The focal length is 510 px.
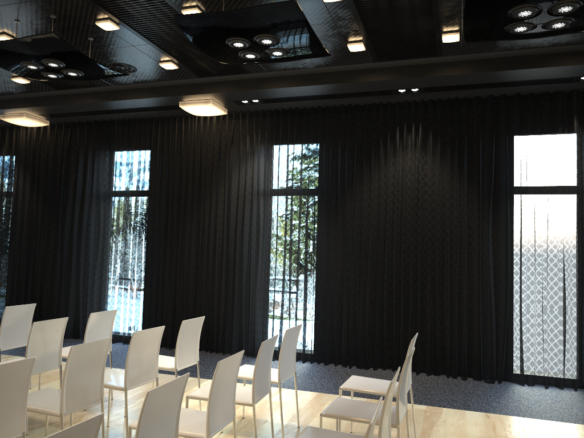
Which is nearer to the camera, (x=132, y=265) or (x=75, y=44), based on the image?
(x=75, y=44)

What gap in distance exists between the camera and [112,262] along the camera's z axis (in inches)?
306

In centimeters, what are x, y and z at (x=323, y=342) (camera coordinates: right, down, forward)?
(41, 165, 674)

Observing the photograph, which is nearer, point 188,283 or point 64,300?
point 188,283

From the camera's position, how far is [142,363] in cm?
385

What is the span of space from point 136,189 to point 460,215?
4718mm

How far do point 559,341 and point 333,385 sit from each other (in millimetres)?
2630

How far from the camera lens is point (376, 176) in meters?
6.68

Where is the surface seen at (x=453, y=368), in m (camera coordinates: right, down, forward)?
(1.94, 1.79, 6.08)

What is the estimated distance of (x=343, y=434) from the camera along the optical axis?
2850 millimetres

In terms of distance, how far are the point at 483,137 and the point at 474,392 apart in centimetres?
302

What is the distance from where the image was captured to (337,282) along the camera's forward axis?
6.60 metres

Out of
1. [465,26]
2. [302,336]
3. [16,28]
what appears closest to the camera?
[465,26]

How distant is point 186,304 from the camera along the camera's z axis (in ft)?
23.8

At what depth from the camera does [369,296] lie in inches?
254

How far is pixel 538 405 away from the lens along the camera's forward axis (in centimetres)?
515

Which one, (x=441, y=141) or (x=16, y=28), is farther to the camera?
(x=441, y=141)

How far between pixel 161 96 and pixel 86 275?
10.1ft

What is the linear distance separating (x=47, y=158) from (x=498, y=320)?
718 cm

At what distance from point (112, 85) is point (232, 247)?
2767 mm

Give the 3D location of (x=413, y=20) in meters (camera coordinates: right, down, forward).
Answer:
(1.14, -1.87, 4.75)

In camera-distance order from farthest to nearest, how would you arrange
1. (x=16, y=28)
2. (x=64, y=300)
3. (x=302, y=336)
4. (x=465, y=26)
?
(x=64, y=300) → (x=302, y=336) → (x=16, y=28) → (x=465, y=26)

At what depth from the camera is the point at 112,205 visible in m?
7.93
